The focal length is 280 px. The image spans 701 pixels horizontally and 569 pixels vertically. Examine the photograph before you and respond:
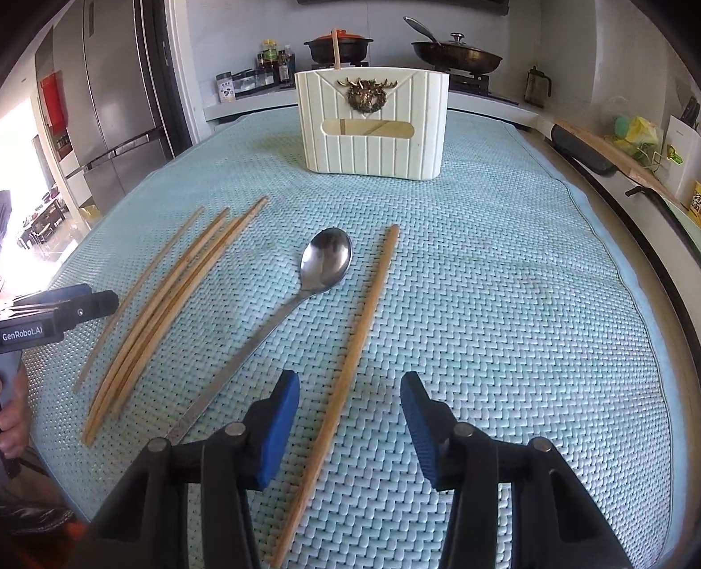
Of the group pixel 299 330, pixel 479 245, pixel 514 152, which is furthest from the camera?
pixel 514 152

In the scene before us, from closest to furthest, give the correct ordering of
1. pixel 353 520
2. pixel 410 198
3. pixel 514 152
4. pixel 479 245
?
pixel 353 520, pixel 479 245, pixel 410 198, pixel 514 152

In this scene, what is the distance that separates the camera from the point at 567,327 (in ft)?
0.478

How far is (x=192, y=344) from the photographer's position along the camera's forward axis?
0.150 metres

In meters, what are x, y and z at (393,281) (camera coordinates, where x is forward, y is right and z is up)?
(0.182, 0.029, 0.002)

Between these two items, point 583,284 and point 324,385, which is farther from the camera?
point 583,284

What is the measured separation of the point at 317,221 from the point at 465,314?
14.3 centimetres

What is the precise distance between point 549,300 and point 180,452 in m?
0.228

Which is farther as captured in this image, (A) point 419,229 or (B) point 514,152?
(B) point 514,152

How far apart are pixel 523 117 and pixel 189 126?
1009 mm

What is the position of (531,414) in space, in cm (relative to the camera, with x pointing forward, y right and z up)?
(11.1, 9.7, -6.7)

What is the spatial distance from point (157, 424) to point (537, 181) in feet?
1.542

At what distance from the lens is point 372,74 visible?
0.676 ft

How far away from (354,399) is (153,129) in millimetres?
1119

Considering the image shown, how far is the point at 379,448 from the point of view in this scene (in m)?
0.109

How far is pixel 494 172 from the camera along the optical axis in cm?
31.0

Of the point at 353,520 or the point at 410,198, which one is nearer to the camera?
the point at 353,520

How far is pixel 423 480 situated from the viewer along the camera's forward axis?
0.315ft

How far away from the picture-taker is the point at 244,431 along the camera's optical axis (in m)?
0.071

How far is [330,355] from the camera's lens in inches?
5.72

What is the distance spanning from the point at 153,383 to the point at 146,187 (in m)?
0.419

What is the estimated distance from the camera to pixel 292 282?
18.4 cm

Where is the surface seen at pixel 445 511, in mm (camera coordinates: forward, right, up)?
(84, 43, -99)
